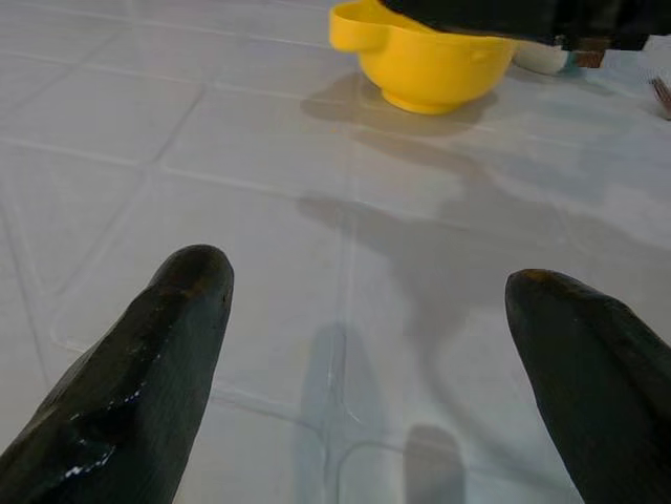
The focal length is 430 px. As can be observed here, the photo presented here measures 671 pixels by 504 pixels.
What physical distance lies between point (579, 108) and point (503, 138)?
0.088m

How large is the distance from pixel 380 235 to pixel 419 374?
2.81 inches

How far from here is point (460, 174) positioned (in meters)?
0.238

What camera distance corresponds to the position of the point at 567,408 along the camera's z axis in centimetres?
7.6

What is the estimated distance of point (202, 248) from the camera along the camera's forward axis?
96 mm

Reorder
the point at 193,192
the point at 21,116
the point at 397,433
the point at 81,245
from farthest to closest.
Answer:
the point at 21,116 → the point at 193,192 → the point at 81,245 → the point at 397,433

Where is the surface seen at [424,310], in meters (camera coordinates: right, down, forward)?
(0.035, 0.023, 0.170)

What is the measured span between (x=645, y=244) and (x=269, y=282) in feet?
0.610

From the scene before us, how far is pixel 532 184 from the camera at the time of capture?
0.237 meters

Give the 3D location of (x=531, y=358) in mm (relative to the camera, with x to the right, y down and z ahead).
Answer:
(42, 23, 90)

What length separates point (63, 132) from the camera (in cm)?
24.5

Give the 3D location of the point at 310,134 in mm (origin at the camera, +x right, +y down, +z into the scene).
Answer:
(-16, -72, 258)

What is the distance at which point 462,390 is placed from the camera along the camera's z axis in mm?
147

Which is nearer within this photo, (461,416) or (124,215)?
(461,416)

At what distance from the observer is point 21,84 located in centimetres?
28.6

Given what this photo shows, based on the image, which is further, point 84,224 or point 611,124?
point 611,124

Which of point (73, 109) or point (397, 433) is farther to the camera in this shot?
point (73, 109)

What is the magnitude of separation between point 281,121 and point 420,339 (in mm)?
171

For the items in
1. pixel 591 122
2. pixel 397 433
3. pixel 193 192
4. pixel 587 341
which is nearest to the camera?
pixel 587 341

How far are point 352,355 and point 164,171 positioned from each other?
14.4 centimetres

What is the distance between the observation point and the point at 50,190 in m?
0.208

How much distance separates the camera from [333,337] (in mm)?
158

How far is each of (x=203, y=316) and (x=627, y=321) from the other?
0.250 ft
